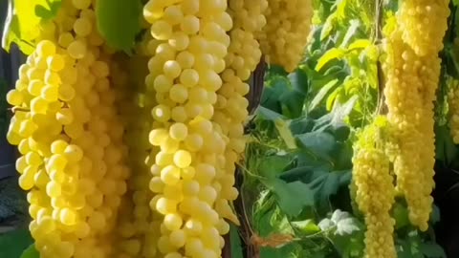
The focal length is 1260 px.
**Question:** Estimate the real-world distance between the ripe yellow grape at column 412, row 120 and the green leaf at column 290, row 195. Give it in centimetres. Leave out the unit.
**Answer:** 62.5

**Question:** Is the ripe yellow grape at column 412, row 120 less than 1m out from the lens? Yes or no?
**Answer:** No.

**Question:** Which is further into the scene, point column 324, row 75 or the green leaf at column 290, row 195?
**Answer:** point column 324, row 75

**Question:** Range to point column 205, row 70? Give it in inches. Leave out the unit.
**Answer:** 59.3

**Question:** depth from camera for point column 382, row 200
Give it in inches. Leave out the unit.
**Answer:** 107.8

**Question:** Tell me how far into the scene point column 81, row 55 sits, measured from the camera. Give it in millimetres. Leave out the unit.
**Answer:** 1541

